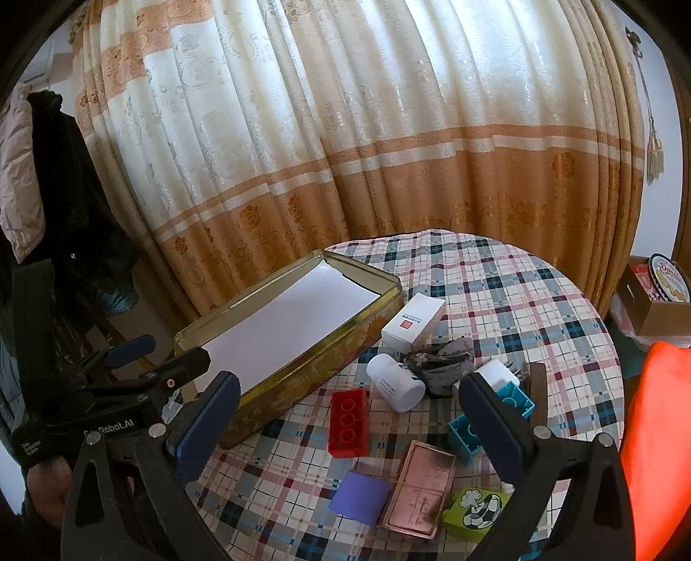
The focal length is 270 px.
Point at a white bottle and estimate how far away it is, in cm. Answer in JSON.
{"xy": [395, 382], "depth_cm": 22.1}
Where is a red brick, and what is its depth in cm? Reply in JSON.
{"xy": [348, 421], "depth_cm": 22.1}
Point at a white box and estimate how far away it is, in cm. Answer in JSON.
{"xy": [413, 322], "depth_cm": 28.8}
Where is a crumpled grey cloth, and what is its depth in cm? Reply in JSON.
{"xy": [441, 360], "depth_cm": 22.4}
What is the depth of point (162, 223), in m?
0.870
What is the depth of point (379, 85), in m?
0.456
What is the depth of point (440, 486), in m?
0.149
